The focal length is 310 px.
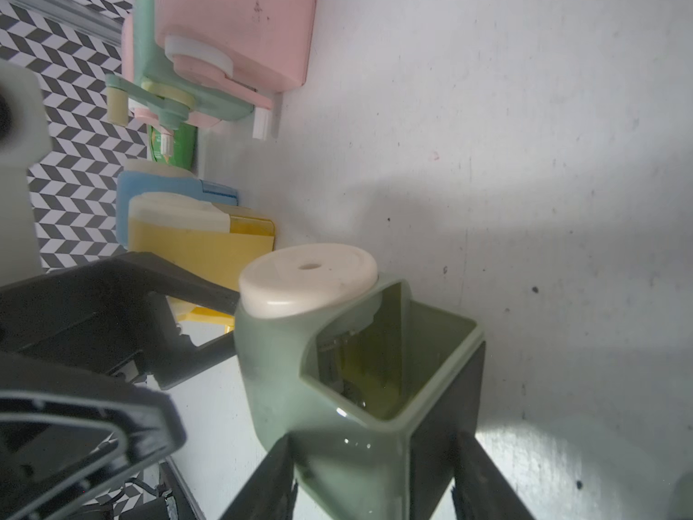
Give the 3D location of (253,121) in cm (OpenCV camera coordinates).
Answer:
(-7.3, -10.1, 24.2)

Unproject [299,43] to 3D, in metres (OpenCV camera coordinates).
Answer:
(-0.027, -0.119, 0.183)

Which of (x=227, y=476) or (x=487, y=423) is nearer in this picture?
(x=487, y=423)

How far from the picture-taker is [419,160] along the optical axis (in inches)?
5.14

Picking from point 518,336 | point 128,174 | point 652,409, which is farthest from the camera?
point 128,174

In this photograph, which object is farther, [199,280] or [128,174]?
[128,174]

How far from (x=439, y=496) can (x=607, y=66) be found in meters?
0.12

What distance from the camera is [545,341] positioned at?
97mm

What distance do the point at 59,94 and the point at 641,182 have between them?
830mm

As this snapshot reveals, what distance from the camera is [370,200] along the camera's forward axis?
15.0cm

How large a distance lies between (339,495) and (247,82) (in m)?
0.22

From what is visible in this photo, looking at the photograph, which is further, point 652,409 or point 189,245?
point 189,245

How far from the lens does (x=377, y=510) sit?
68 millimetres

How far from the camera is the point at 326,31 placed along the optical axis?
0.18 meters

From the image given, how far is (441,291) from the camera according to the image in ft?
0.40

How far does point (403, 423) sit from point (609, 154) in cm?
8.9

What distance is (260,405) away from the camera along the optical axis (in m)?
0.09

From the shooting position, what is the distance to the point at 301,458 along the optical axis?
0.271 ft

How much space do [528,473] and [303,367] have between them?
0.271ft

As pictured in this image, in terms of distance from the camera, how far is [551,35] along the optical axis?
98mm

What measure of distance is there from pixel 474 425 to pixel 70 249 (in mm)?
754

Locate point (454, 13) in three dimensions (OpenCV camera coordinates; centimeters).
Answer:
(4.2, -9.0, 12.2)

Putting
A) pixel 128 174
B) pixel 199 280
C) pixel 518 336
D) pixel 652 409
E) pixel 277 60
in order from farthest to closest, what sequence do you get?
pixel 128 174
pixel 277 60
pixel 199 280
pixel 518 336
pixel 652 409
